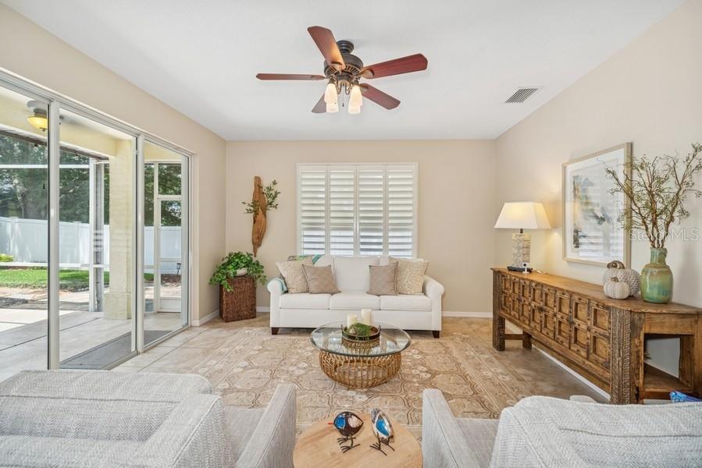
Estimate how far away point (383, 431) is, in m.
1.04
